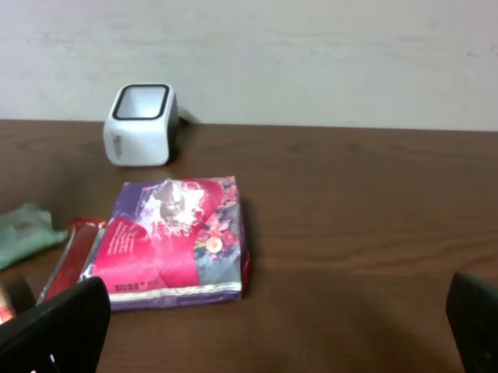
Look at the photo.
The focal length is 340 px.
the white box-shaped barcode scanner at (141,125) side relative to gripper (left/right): left
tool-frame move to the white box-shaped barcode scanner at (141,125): left 17.8 cm, down 4.3 cm, forward 36.8 cm
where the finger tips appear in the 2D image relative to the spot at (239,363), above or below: above
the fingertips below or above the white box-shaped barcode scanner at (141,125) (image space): below
